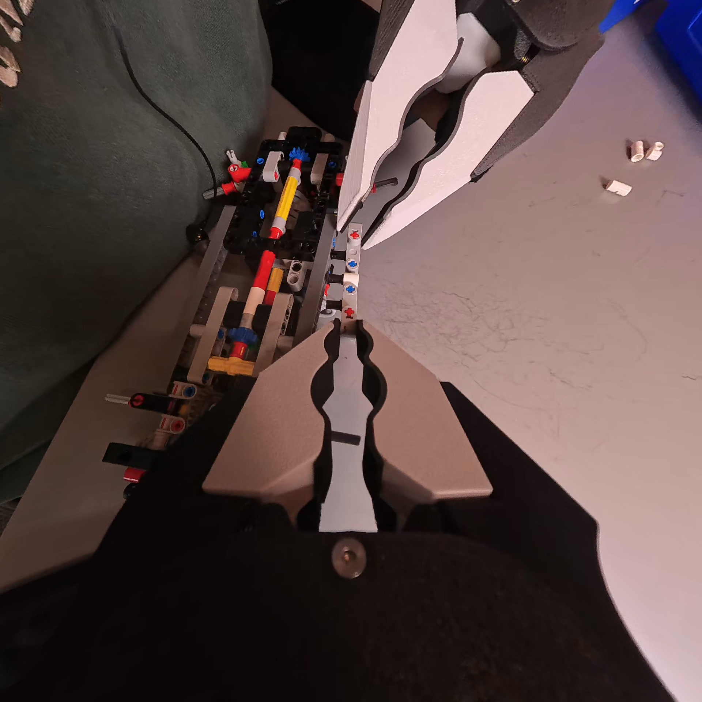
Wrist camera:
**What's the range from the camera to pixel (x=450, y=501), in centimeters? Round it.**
About 6 centimeters from the camera.

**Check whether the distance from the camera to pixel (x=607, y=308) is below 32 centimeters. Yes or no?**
yes

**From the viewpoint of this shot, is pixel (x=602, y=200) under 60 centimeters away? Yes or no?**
yes

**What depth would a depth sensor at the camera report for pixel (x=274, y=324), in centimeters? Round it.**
Depth: 15 centimeters.

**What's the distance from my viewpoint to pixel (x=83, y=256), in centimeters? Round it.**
Close to 15 centimeters.

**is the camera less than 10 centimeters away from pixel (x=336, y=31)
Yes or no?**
no

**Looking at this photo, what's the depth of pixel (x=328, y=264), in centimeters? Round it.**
Around 16 centimeters.

